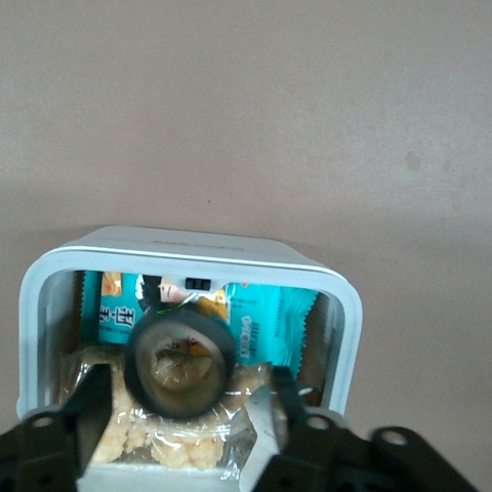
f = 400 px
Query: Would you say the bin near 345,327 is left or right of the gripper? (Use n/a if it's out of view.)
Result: Right.
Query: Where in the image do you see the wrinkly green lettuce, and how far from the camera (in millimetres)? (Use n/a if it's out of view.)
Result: n/a
